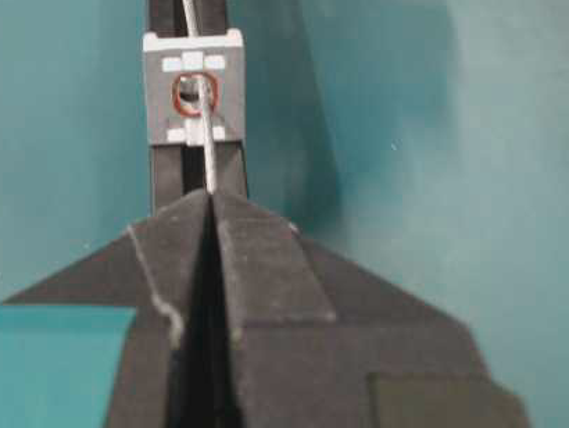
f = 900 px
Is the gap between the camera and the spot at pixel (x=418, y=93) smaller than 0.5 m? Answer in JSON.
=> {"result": true}
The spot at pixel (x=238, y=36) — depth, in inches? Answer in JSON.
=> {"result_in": 6.6}
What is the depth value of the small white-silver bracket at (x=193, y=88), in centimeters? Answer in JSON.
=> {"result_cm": 17.6}
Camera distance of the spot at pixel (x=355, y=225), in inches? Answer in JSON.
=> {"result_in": 8.8}
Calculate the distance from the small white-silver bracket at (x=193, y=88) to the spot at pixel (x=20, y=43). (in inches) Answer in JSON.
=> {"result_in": 3.8}
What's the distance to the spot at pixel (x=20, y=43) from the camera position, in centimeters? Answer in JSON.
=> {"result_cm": 25.0}
